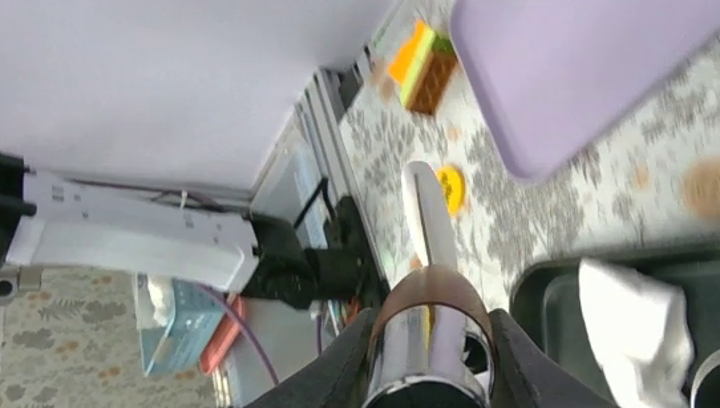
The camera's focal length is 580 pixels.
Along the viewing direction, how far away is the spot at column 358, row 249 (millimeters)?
672 mm

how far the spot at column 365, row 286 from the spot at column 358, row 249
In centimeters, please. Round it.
5 cm

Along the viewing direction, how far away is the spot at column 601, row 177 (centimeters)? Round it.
41 cm

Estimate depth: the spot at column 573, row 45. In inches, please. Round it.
17 in

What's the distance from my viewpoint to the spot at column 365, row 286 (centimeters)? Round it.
65 cm

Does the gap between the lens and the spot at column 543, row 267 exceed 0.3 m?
yes

